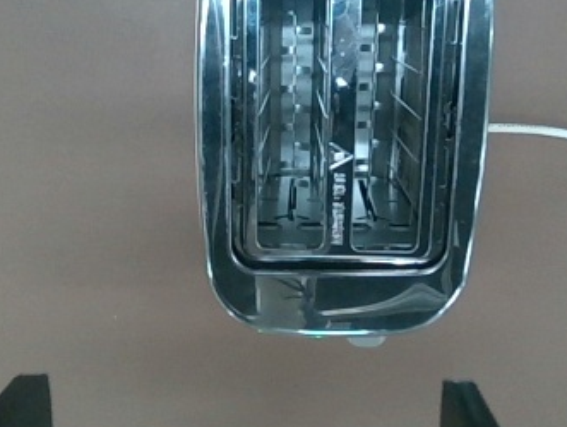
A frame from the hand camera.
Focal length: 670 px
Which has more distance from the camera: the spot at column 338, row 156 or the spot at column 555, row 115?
the spot at column 555, row 115
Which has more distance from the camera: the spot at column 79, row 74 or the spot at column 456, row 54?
the spot at column 79, row 74
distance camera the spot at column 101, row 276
571 millimeters
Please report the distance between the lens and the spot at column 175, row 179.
543 millimeters
